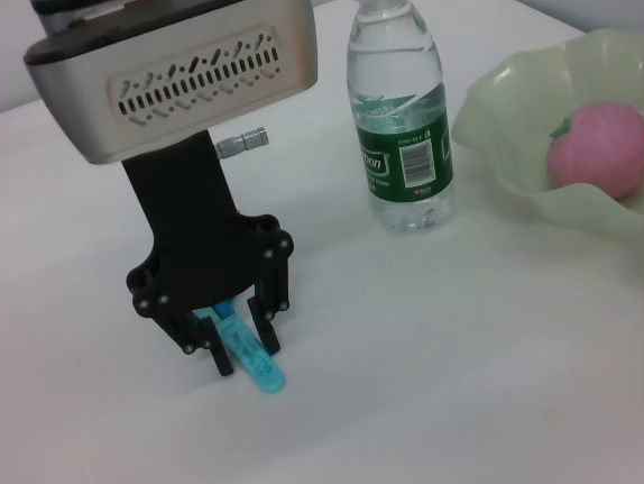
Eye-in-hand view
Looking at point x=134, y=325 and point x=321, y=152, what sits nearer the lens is point x=134, y=325.
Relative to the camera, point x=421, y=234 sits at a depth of 460 millimeters.
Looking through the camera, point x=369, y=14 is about 386 millimeters away.
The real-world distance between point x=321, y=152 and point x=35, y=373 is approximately 274 millimeters.
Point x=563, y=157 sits 427 millimeters from the camera.
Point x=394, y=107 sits 405 millimeters from the camera.
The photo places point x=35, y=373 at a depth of 437 millimeters.
